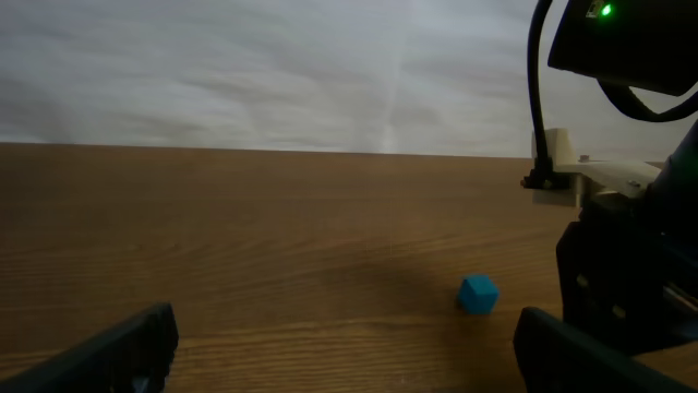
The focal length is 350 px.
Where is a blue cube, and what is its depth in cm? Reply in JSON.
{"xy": [478, 294], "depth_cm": 34.2}
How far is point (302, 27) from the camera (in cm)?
54.4
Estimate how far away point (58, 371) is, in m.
0.063
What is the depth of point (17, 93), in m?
0.510
